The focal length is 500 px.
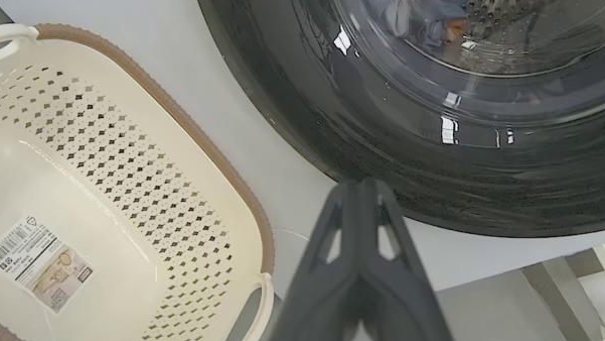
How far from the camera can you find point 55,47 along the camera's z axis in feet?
1.293

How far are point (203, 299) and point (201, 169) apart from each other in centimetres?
11.7

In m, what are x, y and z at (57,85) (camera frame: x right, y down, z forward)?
(-0.206, -0.073, 0.435)

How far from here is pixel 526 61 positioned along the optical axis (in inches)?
14.15

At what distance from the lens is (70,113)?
0.461 m

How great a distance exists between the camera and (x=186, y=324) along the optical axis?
0.464 meters

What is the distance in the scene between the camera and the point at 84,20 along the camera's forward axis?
447 millimetres

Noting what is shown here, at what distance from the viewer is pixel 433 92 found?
1.286 ft

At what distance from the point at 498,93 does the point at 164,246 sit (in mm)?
354

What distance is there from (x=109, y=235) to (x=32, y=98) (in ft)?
0.477

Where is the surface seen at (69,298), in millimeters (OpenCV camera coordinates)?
(-196, 107, 459)

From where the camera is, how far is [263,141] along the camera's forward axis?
1.542 feet

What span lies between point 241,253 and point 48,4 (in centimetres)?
28.2

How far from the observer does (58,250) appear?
1.528ft

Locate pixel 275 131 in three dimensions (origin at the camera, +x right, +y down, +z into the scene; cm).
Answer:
(-2.5, -3.6, 45.7)

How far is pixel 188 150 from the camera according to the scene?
0.465 metres

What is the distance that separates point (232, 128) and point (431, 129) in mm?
190

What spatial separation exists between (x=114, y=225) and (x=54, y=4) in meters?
0.213
